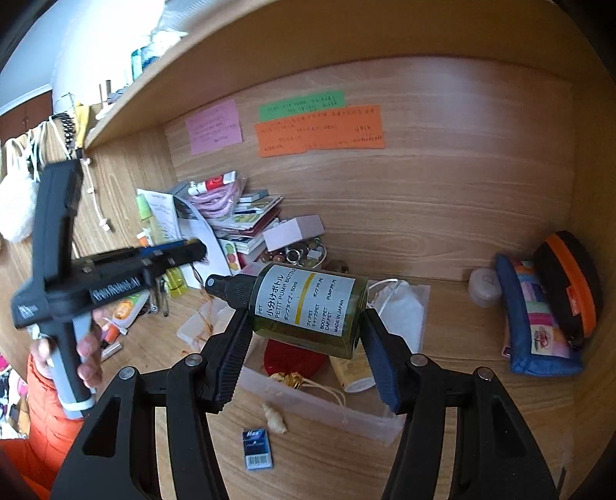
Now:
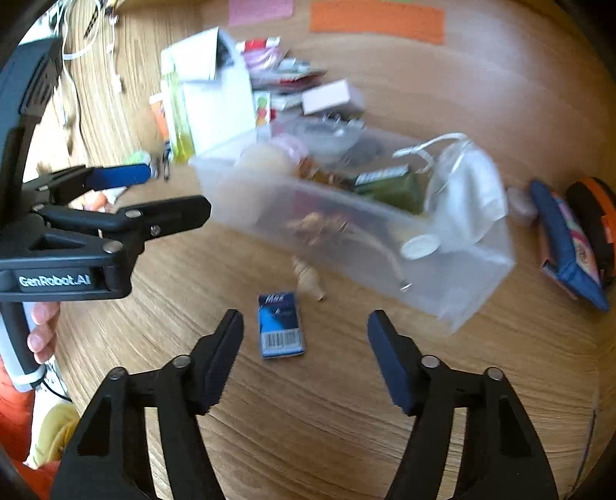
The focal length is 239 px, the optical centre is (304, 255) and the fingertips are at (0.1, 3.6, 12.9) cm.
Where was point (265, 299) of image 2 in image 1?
[246, 433]
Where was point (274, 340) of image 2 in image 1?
[253, 460]
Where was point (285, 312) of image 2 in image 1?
[259, 443]
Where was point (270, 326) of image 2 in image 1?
[250, 452]
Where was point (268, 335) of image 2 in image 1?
[249, 457]
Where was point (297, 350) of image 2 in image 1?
[268, 466]
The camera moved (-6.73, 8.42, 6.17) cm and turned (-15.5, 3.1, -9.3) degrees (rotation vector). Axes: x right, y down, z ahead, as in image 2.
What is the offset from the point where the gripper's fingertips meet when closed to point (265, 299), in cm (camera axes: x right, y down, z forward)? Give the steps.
Match in image 1: (246, 433)
Lens distortion: too large to triangulate
Depth ≈ 16.3 cm
Right of the camera = (x - centre x) × depth / focal length = (265 - 304) × 16.3 / 239 = -2.7 cm
Down from the camera = (y - centre y) × depth / focal length = (299 - 255) × 16.3 / 239 = 3.0 cm
From the fingertips = (right, down, depth) - fingertips = (-2.7, 3.0, 16.3) - (0.1, 3.6, 12.9) = (-2.8, -0.6, 3.4) cm
Between the fingers? no
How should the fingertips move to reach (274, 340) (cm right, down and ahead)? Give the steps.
Match in image 1: (253, 460)
Lens distortion: too large to triangulate
Depth ≈ 14.1 cm
Right of the camera ≈ -1.9 cm
Down from the camera ≈ 5.3 cm
From the fingertips = (right, down, depth) - fingertips = (-1.9, 5.3, 14.1) - (0.1, 3.6, 12.9) = (-2.0, 1.7, 1.2) cm
Between the fingers? no
